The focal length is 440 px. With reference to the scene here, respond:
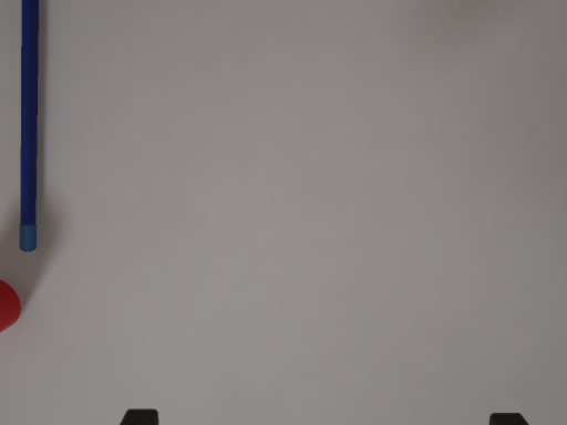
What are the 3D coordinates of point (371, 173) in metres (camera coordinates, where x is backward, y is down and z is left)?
(-0.198, -0.018, -0.040)

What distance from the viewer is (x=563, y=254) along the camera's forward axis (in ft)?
0.647

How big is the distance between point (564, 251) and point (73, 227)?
231 millimetres

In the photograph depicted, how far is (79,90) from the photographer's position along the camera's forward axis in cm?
20.4

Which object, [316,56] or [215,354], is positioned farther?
[215,354]

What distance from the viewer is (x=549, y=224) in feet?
0.640

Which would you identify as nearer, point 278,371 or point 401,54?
point 401,54

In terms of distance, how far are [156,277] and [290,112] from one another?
0.104m

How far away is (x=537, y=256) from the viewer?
0.198m

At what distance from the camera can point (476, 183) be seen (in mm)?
195

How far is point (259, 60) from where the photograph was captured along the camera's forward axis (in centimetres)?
19.3

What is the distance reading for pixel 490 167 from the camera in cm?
19.3

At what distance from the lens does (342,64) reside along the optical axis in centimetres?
19.0

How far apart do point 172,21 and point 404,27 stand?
0.101 meters

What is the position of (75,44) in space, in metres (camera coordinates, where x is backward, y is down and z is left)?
(-0.200, -0.076, 0.094)

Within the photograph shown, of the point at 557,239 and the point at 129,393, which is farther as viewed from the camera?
the point at 129,393

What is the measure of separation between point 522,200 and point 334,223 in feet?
0.272

